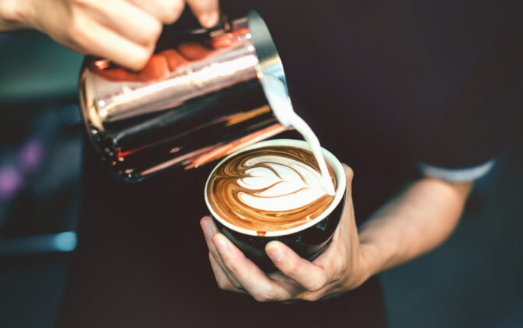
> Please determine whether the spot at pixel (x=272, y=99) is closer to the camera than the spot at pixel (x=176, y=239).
Yes
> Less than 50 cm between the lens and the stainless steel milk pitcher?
Yes
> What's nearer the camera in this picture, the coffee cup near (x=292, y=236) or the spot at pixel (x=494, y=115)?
The coffee cup near (x=292, y=236) is the nearer one.
